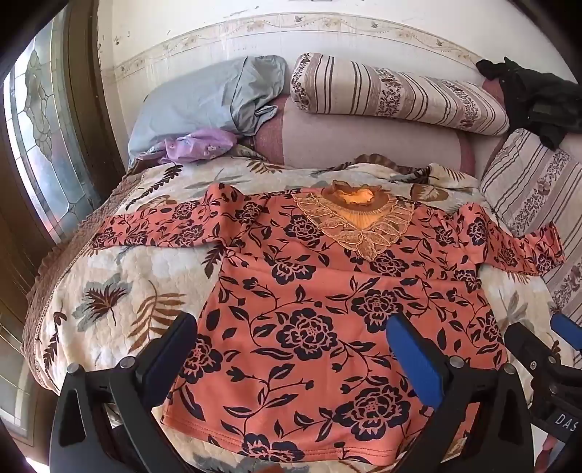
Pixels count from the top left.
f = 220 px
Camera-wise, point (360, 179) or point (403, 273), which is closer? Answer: point (403, 273)
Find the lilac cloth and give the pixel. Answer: (198, 146)
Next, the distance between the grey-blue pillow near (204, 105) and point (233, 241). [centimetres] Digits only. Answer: 55.6
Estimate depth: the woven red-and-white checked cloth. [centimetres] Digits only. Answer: not in view
